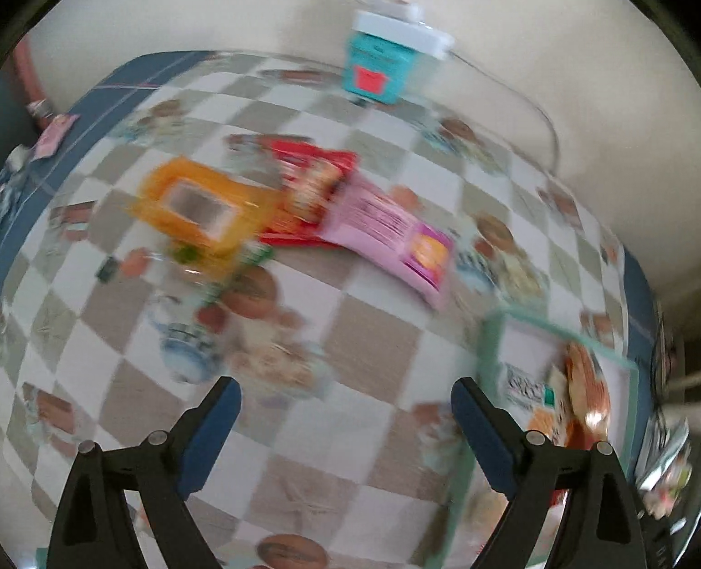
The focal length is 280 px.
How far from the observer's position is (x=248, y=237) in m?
0.161

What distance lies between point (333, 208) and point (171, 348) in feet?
0.486

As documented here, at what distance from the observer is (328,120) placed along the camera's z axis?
27.5cm

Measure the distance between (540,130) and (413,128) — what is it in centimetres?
20.7

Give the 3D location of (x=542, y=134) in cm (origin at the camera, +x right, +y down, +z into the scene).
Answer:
(28.4, -22.9, 29.9)

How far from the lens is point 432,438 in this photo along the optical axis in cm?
17.3

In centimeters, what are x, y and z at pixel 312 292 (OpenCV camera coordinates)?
(-2.7, 0.6, 19.7)

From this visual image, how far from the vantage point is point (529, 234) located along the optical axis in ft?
0.884

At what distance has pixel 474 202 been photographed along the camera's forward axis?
266 mm

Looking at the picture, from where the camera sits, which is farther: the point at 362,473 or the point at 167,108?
the point at 167,108

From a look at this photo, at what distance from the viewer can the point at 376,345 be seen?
7.54 inches

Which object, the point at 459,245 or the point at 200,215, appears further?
the point at 459,245

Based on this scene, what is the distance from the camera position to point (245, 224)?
155mm

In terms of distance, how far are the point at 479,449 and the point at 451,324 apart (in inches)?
5.41

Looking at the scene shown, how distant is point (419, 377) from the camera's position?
0.188 m

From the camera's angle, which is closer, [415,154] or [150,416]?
[150,416]

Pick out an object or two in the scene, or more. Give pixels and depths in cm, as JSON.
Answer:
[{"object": "checkered desk", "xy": [373, 350], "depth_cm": 19.0}, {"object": "tray", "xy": [487, 355], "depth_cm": 19.2}, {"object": "pink packet", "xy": [386, 232], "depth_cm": 17.9}, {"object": "orange packet", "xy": [195, 209], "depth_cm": 14.1}, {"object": "red packet", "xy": [314, 182], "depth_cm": 18.6}]

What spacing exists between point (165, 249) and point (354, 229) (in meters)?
0.150
